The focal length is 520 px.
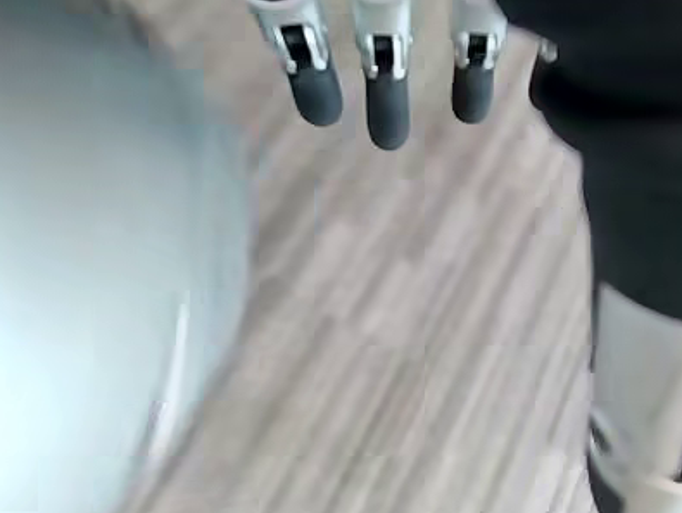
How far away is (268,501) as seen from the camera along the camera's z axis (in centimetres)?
68.6

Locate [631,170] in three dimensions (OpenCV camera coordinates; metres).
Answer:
(0.031, -0.009, 0.051)

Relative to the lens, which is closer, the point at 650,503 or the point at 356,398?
the point at 650,503

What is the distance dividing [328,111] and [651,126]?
137mm

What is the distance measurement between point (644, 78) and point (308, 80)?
12.3 cm

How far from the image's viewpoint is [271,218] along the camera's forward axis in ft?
2.241

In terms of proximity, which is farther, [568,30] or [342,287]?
[342,287]

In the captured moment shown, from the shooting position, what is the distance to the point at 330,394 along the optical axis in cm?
72.1

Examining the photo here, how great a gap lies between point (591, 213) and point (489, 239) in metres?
0.798

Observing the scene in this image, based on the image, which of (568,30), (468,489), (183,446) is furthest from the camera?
(468,489)

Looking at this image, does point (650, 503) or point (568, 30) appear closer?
point (568, 30)

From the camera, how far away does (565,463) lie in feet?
2.955

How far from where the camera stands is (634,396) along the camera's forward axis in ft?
0.221

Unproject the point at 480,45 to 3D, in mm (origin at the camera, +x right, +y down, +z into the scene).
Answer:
(35, -53, 124)

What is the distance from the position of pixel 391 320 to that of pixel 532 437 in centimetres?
35.3

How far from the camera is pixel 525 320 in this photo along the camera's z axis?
2.833 feet

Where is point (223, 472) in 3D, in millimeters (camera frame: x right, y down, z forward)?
(-130, 249, 663)

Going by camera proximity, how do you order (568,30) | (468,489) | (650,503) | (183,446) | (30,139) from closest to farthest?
(568,30) → (650,503) → (30,139) → (183,446) → (468,489)

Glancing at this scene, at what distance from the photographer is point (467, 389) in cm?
81.3

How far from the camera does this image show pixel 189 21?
63.4 cm

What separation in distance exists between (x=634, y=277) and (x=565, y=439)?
97.5 cm

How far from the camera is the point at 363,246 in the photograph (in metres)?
0.738

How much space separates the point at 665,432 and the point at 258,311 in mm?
628
